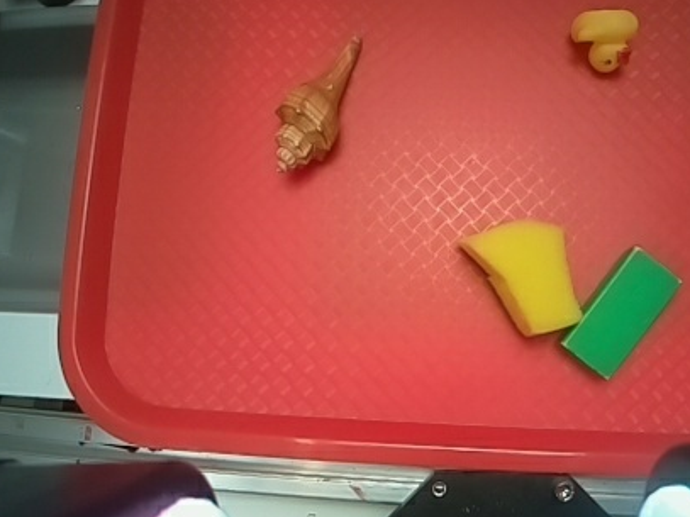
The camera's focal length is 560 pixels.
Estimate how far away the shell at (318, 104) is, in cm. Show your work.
Real span ≈ 2.6 cm
Edges: (287, 96), (338, 109)
Span in pixels = √((338 - 287)² + (109 - 96)²) = 53 px
Distance = focal length × real span / span in pixels = 560 × 2.6 / 53 = 27.5 cm
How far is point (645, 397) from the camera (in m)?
0.282
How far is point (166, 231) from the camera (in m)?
0.301
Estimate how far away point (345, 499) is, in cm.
28.7
